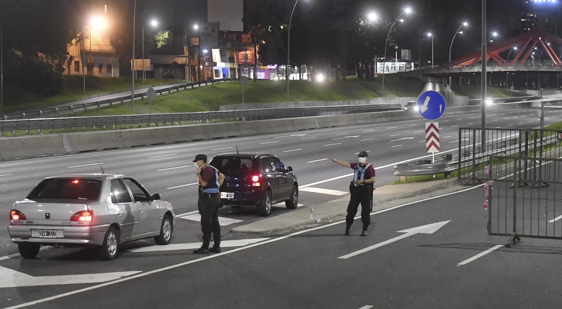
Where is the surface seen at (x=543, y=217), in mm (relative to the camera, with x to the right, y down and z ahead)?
(5949, 1415, 15492)

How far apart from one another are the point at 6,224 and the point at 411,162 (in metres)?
16.6

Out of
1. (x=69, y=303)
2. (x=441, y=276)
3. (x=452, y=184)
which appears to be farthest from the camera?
(x=452, y=184)

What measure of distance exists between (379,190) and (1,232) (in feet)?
36.0

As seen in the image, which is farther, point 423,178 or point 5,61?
point 5,61

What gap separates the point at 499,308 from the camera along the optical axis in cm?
808

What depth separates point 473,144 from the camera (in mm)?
22031

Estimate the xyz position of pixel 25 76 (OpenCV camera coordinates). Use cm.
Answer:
(-2921, -895, 7831)

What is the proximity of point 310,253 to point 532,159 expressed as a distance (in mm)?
4363

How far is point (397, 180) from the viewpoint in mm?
23016

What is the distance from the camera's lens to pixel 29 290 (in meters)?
8.91

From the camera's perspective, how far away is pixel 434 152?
21484mm

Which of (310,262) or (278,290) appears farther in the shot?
(310,262)

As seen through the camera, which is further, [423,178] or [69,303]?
[423,178]

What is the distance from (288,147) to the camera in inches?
1404

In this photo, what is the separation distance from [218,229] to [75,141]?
2256cm

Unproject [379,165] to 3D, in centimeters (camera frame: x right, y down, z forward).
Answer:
(410, 46, 2856)

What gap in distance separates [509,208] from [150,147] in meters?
22.8

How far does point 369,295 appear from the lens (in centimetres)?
873

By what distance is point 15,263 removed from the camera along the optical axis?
35.1 feet

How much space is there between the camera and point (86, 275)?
991 centimetres

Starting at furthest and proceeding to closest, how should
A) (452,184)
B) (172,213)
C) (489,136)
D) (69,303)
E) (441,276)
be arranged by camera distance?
(489,136), (452,184), (172,213), (441,276), (69,303)

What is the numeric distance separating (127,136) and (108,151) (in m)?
2.58
